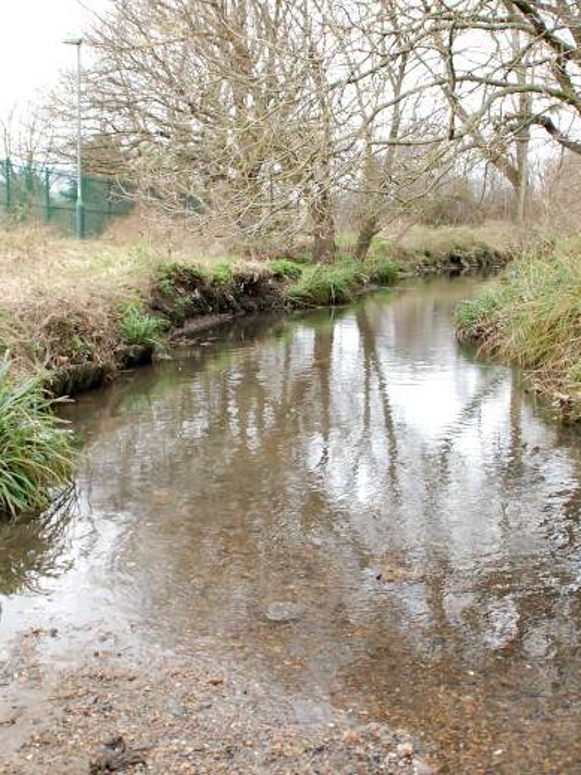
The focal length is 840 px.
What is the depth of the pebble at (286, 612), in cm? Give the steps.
Endpoints: (265, 612), (302, 612)
Actual span ≈ 17.7 cm
Span in pixels = 302 - 265 = 37 px
Distance = focal length · actual span / span in pixels = 840 · 17.7 / 37 = 401.8 cm
